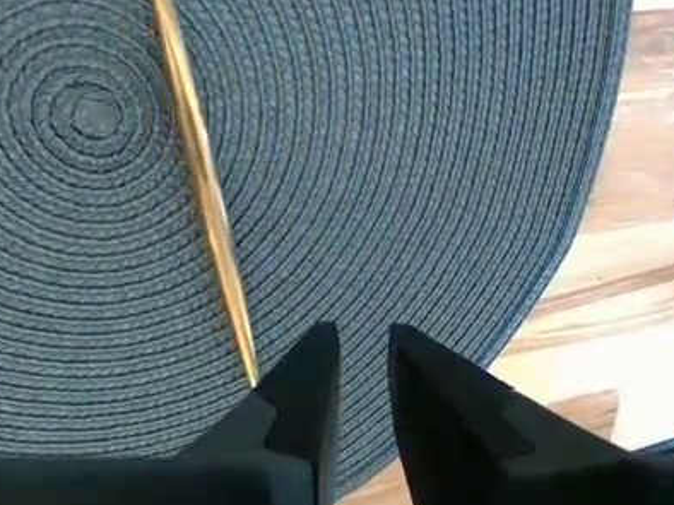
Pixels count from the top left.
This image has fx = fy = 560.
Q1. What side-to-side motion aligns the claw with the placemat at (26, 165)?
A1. Left: 0.093 m.

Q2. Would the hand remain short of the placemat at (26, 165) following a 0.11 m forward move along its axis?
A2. No.

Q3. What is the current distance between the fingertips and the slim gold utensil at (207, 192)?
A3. Approximately 0.087 m.

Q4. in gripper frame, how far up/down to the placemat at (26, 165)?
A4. Up: 0.027 m.

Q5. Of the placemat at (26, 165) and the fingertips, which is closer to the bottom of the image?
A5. The fingertips.

